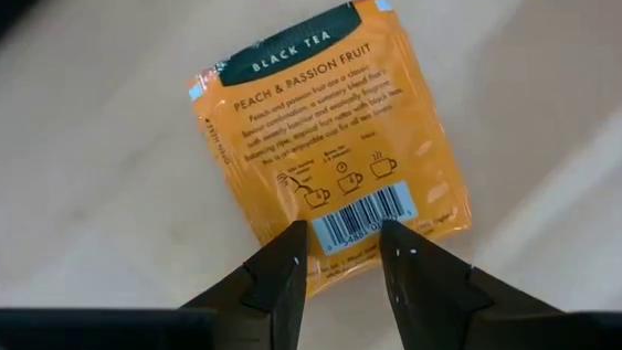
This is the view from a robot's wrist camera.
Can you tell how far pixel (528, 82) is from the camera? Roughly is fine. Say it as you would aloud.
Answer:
eight centimetres
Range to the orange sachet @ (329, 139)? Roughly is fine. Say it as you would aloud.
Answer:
eight centimetres
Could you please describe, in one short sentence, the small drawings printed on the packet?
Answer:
A row of small dark cup drawings illustrates the brewing steps.
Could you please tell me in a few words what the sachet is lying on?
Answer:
A pale, smooth surface
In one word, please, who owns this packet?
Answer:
Unknown
